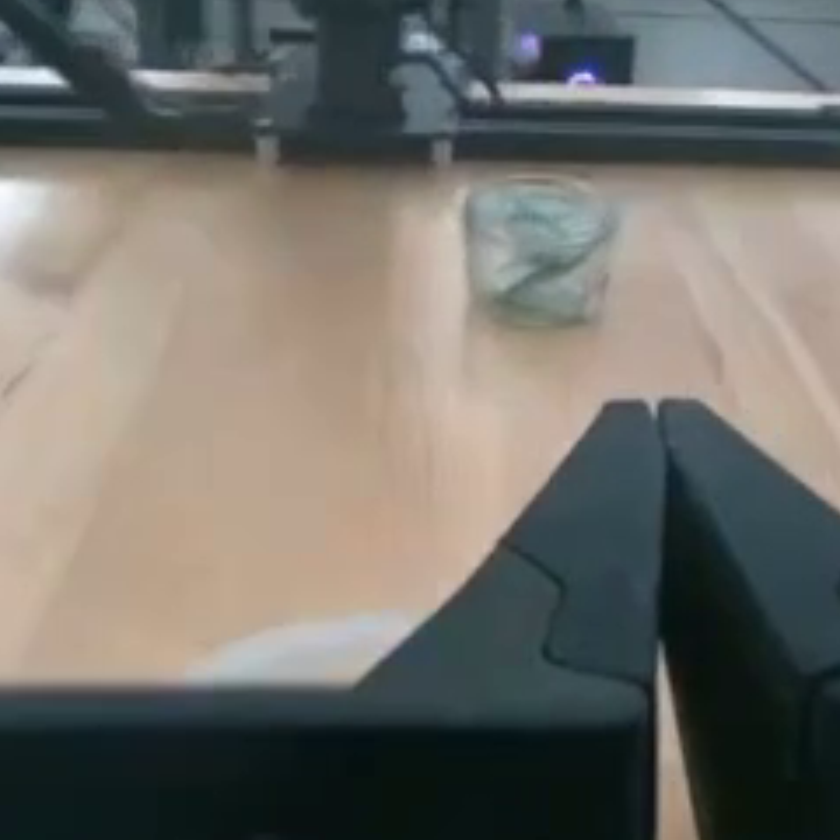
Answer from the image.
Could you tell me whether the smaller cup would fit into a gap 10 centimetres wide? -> Yes.
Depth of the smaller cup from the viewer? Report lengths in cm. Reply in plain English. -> 51.2 centimetres.
